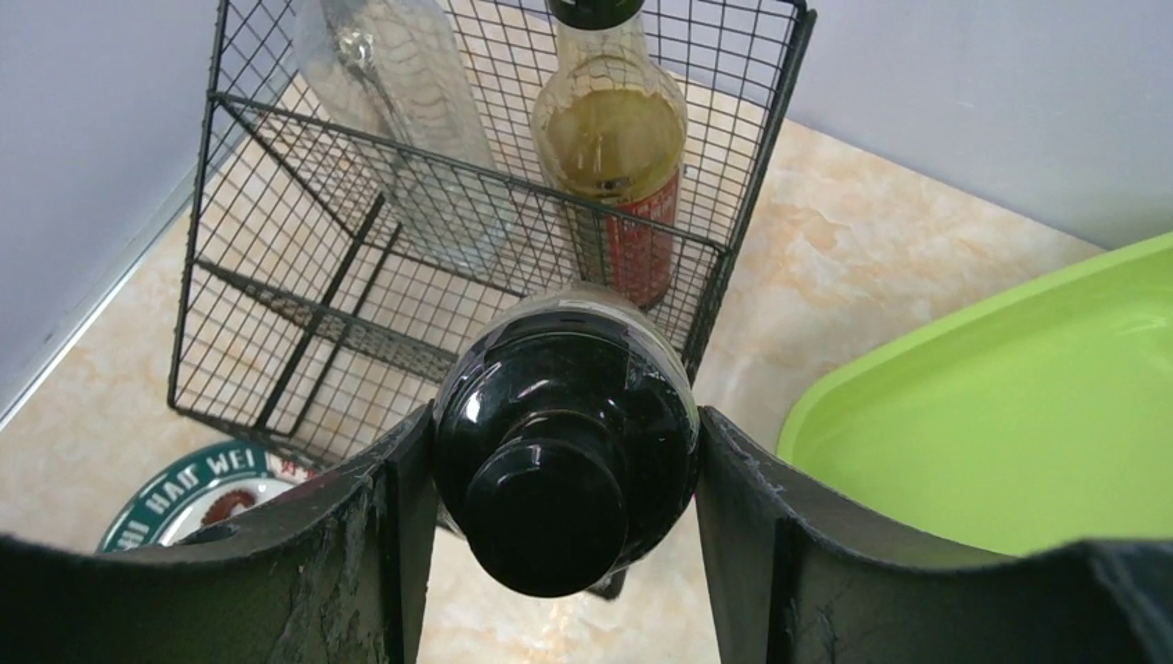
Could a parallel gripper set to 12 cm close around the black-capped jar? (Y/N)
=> Y
